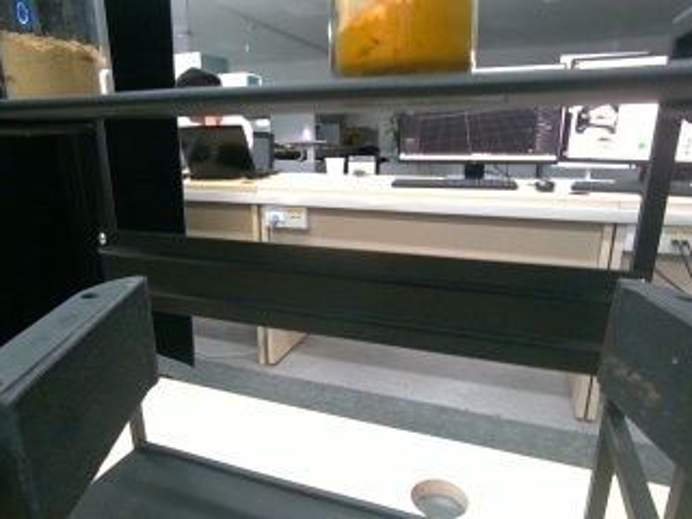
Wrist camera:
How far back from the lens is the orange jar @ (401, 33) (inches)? Roughly 6.6 in.
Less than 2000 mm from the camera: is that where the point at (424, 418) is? Yes.
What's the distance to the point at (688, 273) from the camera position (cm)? Roughly 126.3 cm.
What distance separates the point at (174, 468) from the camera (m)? The point at (174, 468) sits about 0.362 m away.
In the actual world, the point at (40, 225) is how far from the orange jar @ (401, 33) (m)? 1.469 m
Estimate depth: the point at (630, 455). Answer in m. Maybe 0.219 m.
